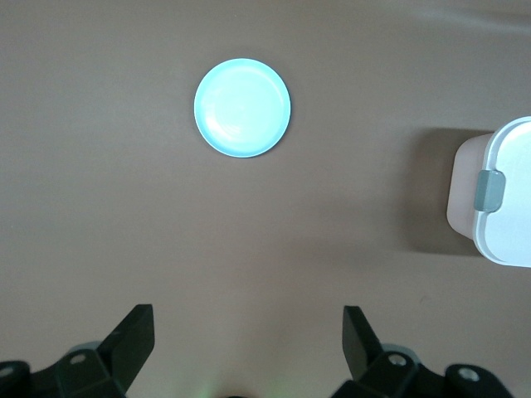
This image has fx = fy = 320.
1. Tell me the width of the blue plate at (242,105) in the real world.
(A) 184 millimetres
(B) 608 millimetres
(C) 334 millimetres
A
